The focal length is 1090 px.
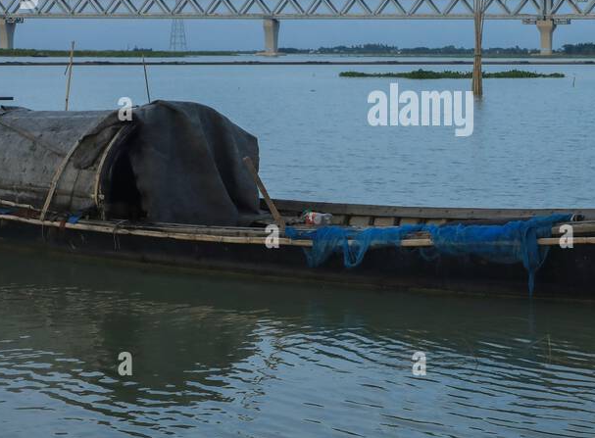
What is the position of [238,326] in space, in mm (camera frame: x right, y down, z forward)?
(-664, 1237, 12811)

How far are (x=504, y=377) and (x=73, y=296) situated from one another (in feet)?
22.1

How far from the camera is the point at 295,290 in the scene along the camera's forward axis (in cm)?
1418

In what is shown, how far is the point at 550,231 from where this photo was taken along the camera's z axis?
1178cm

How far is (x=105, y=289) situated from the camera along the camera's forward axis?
1514 cm

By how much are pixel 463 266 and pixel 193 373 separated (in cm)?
351

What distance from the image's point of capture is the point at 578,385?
389 inches

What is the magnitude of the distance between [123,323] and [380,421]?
4.95 m

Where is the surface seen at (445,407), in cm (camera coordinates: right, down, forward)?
(128, 163, 946)

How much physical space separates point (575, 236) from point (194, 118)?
5.94 meters

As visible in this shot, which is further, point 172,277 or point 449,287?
point 172,277

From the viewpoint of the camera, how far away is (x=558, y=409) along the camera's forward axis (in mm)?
9230

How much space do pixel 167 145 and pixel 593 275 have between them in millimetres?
6210

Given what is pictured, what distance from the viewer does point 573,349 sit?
10997 millimetres

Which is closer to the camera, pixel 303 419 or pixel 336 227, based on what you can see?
pixel 303 419

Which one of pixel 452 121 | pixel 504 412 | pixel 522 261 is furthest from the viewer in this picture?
pixel 452 121

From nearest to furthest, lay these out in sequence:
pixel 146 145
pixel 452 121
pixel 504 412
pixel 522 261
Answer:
pixel 504 412 < pixel 522 261 < pixel 146 145 < pixel 452 121

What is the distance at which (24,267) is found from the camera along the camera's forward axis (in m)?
17.0

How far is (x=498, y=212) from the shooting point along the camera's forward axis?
13.9 m

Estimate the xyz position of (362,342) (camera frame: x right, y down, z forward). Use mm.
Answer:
(704, 1333, 11866)

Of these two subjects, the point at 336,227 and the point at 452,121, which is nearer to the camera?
the point at 336,227

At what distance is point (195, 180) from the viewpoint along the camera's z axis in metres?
15.3

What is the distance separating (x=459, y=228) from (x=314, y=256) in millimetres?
1938
